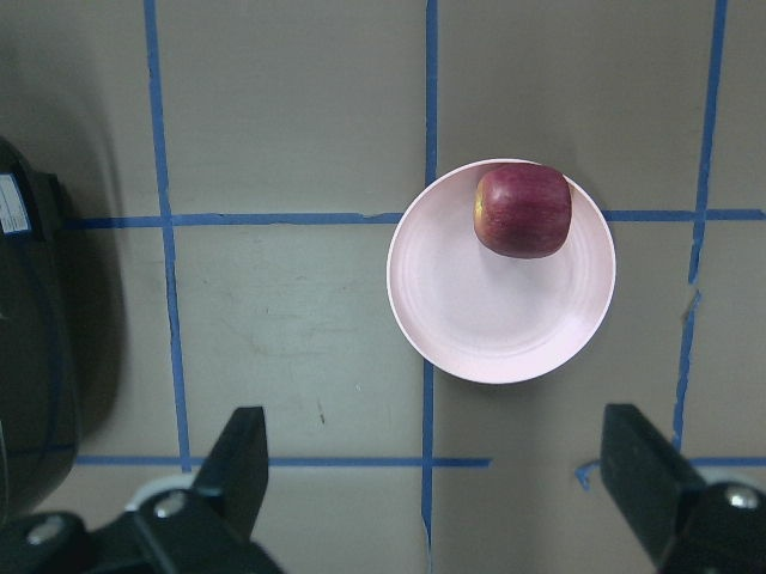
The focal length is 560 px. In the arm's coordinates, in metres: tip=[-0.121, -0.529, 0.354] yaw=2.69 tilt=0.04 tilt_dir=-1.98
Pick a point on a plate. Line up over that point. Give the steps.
Plate: at (493, 317)
Where the gripper would land: (415, 264)
Gap right in the picture ≈ 0.071 m
Gap up in the picture ≈ -0.051 m
Picture right, in the arm's axes = (cos(yaw), sin(yaw)) = (cos(2.69), sin(2.69)) = (-0.900, 0.436)
Picture up, in the arm's axes = (-sin(yaw), cos(yaw)) = (-0.436, -0.900)
Move = gap right · picture right + gap up · picture up = 0.071 · (-0.900, 0.436) + (-0.051) · (-0.436, -0.900) = (-0.042, 0.077) m
Goal = tip + move = (-0.121, -0.529) + (-0.042, 0.077) = (-0.163, -0.452) m
Distance to move = √((-0.042)² + 0.077²) = 0.088 m
Lined up to begin with (within 0.02 m)? 0.088 ≥ 0.02, so no
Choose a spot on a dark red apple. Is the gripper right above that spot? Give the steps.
Dark red apple: at (522, 206)
Where the gripper would land: (415, 264)
Gap right in the picture ≈ 0.080 m
Gap up in the picture ≈ 0.053 m
Picture right, in the arm's axes = (cos(yaw), sin(yaw)) = (cos(2.69), sin(2.69)) = (-0.900, 0.436)
Picture up, in the arm's axes = (-sin(yaw), cos(yaw)) = (-0.436, -0.900)
Move = gap right · picture right + gap up · picture up = 0.080 · (-0.900, 0.436) + 0.053 · (-0.436, -0.900) = (-0.095, -0.013) m
Goal = tip + move = (-0.121, -0.529) + (-0.095, -0.013) = (-0.216, -0.542) m
Distance to move = √((-0.095)² + (-0.013)²) = 0.096 m
Lined up (within 0.02 m)? 0.096 ≥ 0.02, so no
